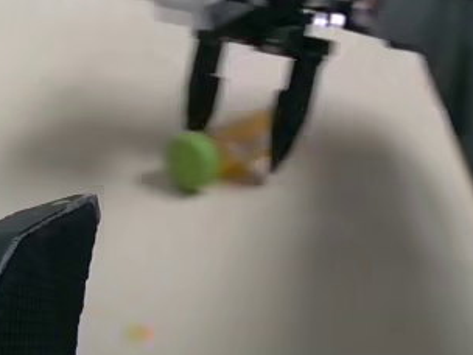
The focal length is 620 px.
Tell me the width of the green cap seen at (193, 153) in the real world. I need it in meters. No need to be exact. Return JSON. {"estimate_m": 0.03}
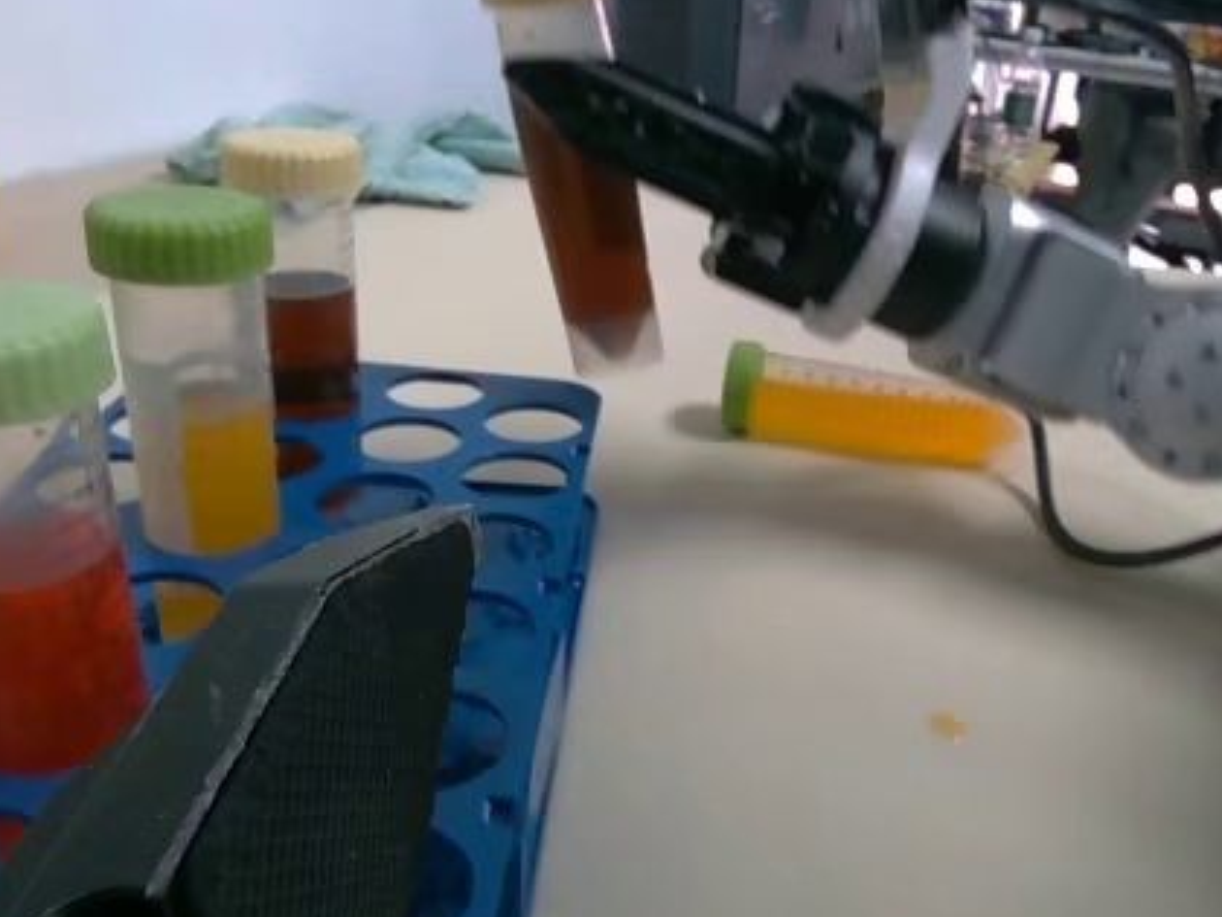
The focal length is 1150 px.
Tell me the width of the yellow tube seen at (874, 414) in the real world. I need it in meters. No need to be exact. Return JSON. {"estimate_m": 0.03}
